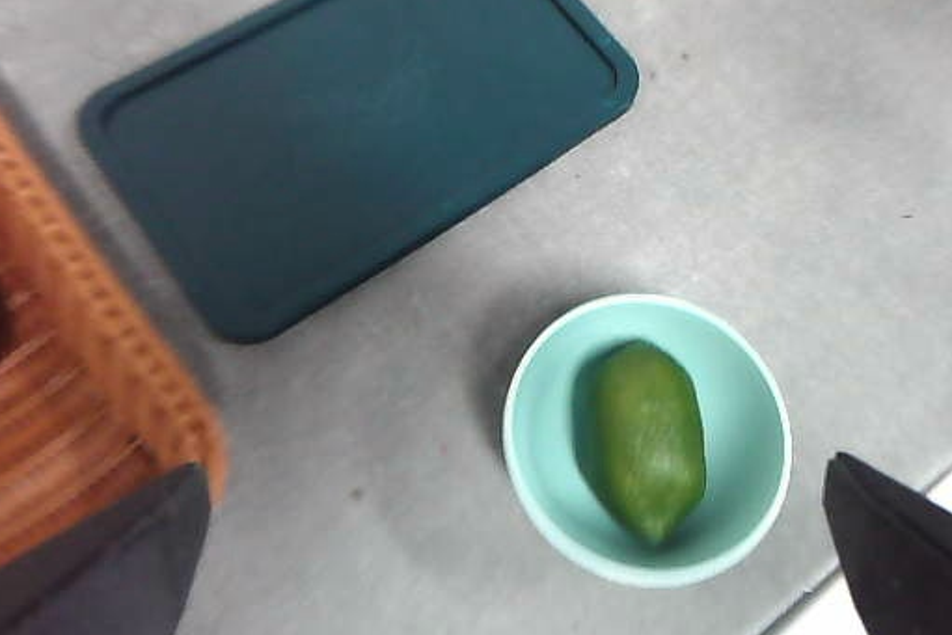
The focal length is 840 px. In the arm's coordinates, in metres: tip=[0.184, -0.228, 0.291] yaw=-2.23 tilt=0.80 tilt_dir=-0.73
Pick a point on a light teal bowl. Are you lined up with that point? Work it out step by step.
Light teal bowl: pixel (543, 473)
Spot straight below the gripper: (482, 611)
Gap right in the picture ≈ 0.026 m
Gap up in the picture ≈ 0.055 m
Picture right, in the arm's axes = (cos(yaw), sin(yaw)) = (cos(-2.23), sin(-2.23)) = (-0.612, -0.790)
Picture up, in the arm's axes = (-sin(yaw), cos(yaw)) = (0.790, -0.612)
Move = gap right · picture right + gap up · picture up = 0.026 · (-0.612, -0.790) + 0.055 · (0.790, -0.612) = (0.028, -0.054) m
Goal = tip + move = (0.184, -0.228) + (0.028, -0.054) = (0.212, -0.282) m
Distance to move = √(0.028² + (-0.054)²) = 0.061 m
Lined up (within 0.02 m)? 0.061 ≥ 0.02, so no
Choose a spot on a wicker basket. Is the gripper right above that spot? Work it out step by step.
Wicker basket: pixel (81, 336)
Spot straight below the gripper: (482, 611)
Gap right in the picture ≈ -0.172 m
Gap up in the picture ≈ 0.107 m
Picture right, in the arm's axes = (cos(yaw), sin(yaw)) = (cos(-2.23), sin(-2.23)) = (-0.612, -0.790)
Picture up, in the arm's axes = (-sin(yaw), cos(yaw)) = (0.790, -0.612)
Move = gap right · picture right + gap up · picture up = -0.172 · (-0.612, -0.790) + 0.107 · (0.790, -0.612) = (0.190, 0.070) m
Goal = tip + move = (0.184, -0.228) + (0.190, 0.070) = (0.374, -0.158) m
Distance to move = √(0.190² + 0.070²) = 0.202 m
Lined up (within 0.02 m)? 0.202 ≥ 0.02, so no
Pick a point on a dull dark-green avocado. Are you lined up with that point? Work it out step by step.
Dull dark-green avocado: pixel (641, 438)
Spot straight below the gripper: (482, 611)
Gap right in the picture ≈ 0.066 m
Gap up in the picture ≈ 0.065 m
Picture right, in the arm's axes = (cos(yaw), sin(yaw)) = (cos(-2.23), sin(-2.23)) = (-0.612, -0.790)
Picture up, in the arm's axes = (-sin(yaw), cos(yaw)) = (0.790, -0.612)
Move = gap right · picture right + gap up · picture up = 0.066 · (-0.612, -0.790) + 0.065 · (0.790, -0.612) = (0.011, -0.092) m
Goal = tip + move = (0.184, -0.228) + (0.011, -0.092) = (0.195, -0.320) m
Distance to move = √(0.011² + (-0.092)²) = 0.093 m
Lined up (within 0.02 m)? 0.093 ≥ 0.02, so no
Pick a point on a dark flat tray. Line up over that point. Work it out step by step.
Dark flat tray: pixel (360, 110)
Spot straight below the gripper: (482, 611)
Gap right in the picture ≈ -0.069 m
Gap up in the picture ≈ 0.248 m
Picture right, in the arm's axes = (cos(yaw), sin(yaw)) = (cos(-2.23), sin(-2.23)) = (-0.612, -0.790)
Picture up, in the arm's axes = (-sin(yaw), cos(yaw)) = (0.790, -0.612)
Move = gap right · picture right + gap up · picture up = -0.069 · (-0.612, -0.790) + 0.248 · (0.790, -0.612) = (0.238, -0.097) m
Goal = tip + move = (0.184, -0.228) + (0.238, -0.097) = (0.422, -0.325) m
Distance to move = √(0.238² + (-0.097)²) = 0.257 m
Lined up before the move (within 0.02 m)? 0.257 ≥ 0.02, so no
